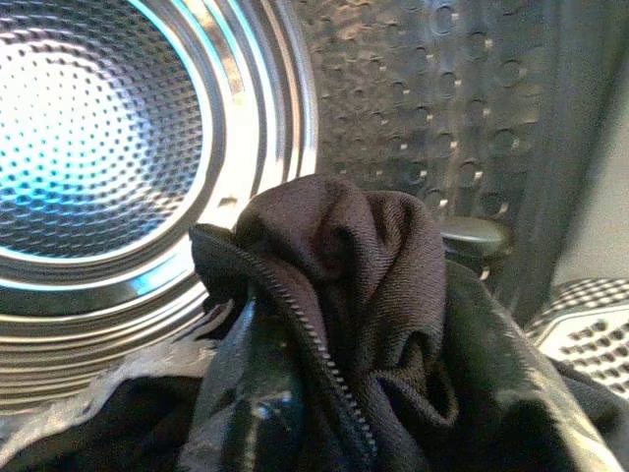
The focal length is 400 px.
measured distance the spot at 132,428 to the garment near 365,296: 0.07 m.
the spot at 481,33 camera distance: 0.35 m.
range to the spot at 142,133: 0.51 m.
